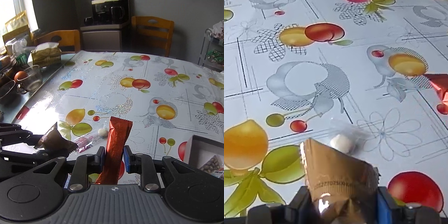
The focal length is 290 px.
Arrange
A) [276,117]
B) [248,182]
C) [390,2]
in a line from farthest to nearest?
[390,2] → [276,117] → [248,182]

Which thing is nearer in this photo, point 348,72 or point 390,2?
point 348,72

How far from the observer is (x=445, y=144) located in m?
0.292

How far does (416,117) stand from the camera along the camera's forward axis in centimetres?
31.8

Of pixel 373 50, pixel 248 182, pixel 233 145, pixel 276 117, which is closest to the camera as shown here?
pixel 248 182

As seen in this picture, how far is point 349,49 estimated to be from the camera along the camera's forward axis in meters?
0.403

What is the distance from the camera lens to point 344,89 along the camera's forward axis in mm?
342

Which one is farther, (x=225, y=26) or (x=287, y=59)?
(x=225, y=26)

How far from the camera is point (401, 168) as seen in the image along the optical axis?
267mm

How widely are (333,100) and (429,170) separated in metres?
0.132

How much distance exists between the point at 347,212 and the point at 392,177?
14.3cm

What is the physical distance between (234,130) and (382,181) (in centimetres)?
15.9

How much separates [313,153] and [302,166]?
115mm

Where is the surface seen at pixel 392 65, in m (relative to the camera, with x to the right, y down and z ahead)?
(0.077, -0.064, 0.383)

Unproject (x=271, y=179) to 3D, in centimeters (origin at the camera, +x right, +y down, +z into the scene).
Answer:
(-5.9, 6.1, 24.9)

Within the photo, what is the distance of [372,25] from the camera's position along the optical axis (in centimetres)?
45.9

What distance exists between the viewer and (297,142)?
0.921 feet

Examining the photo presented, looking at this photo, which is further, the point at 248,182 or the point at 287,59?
the point at 287,59

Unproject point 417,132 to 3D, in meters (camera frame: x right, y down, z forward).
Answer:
(0.089, 0.022, 0.302)

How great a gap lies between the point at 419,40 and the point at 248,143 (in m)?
0.315

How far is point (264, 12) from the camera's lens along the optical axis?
469 millimetres

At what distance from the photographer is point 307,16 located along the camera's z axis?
46.5cm
